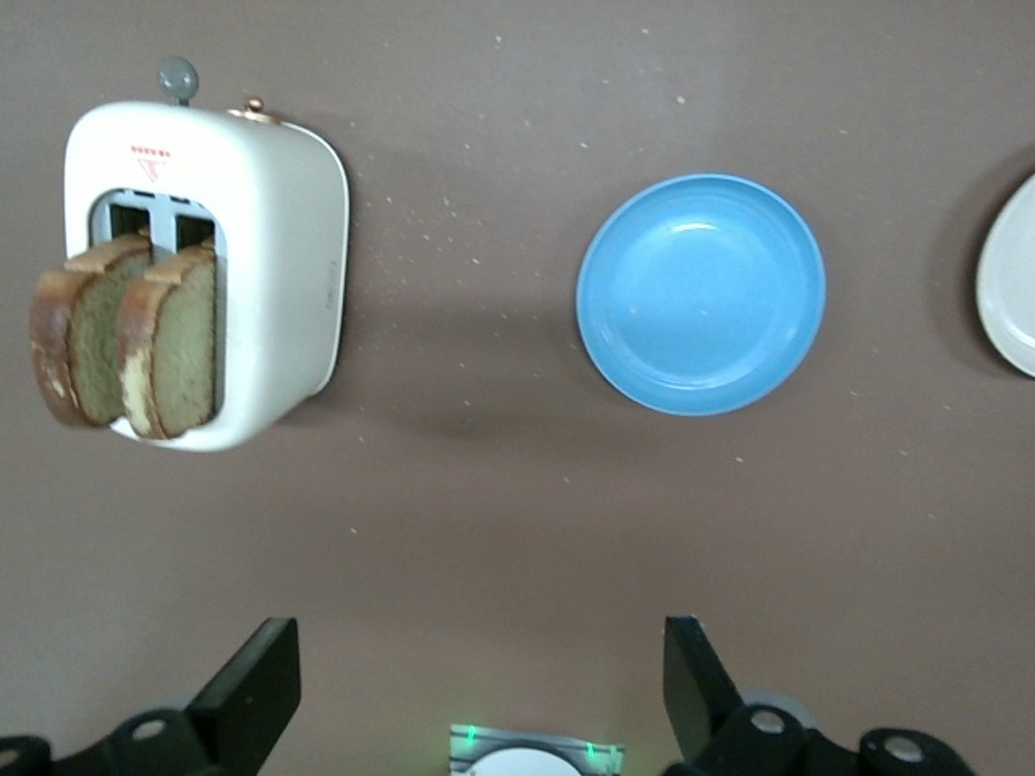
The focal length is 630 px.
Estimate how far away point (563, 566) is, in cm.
62.6
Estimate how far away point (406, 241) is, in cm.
53.5
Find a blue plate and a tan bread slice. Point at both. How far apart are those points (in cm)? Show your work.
Blue plate: at (702, 283), depth ~ 52.4 cm
Tan bread slice: at (76, 298), depth ~ 33.4 cm
Gap across the image ~ 39.2 cm
Depth gap = 52.4 - 33.4 = 19.0 cm
Total distance = sqrt(gap across the image**2 + depth gap**2) = sqrt(39.2**2 + 19.0**2) = 43.6 cm
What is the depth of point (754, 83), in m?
0.481
